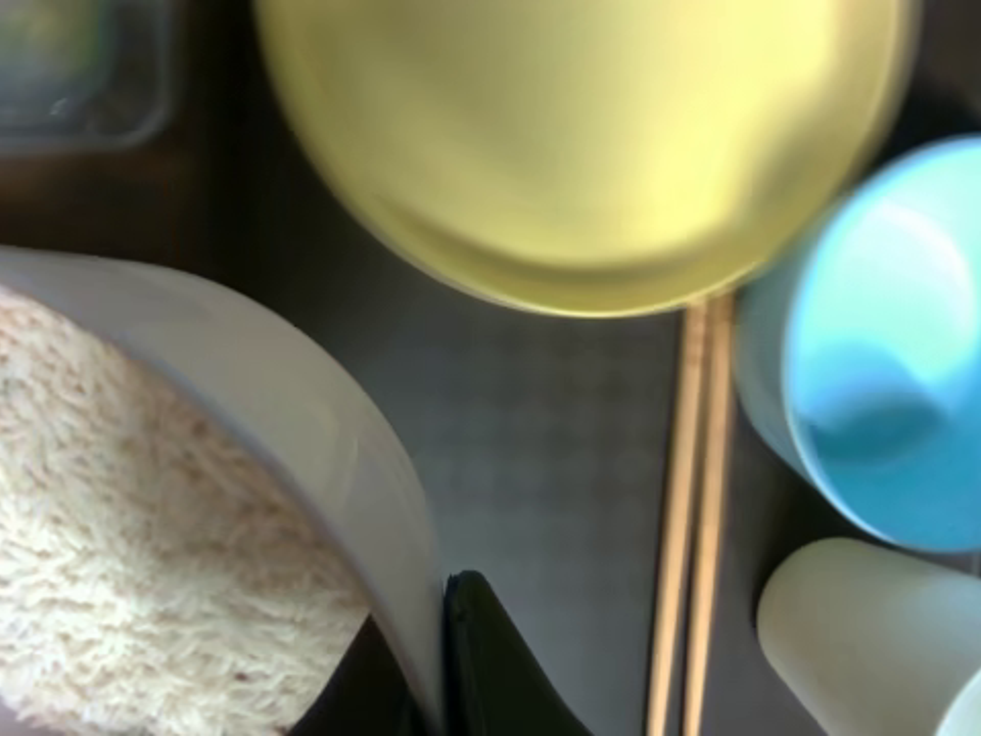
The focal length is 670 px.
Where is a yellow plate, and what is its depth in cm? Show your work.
Position in the image: (581, 150)
Edge pixels: (313, 158), (863, 158)
Span in pixels = 863 - 313 = 550 px
Real span ≈ 16.2 cm
Depth = focal length × real span / span in pixels = 670 × 16.2 / 550 = 19.7 cm
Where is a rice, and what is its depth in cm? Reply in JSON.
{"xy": [146, 602], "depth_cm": 12.9}
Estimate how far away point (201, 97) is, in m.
0.195
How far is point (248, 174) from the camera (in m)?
0.200
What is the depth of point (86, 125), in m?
0.190
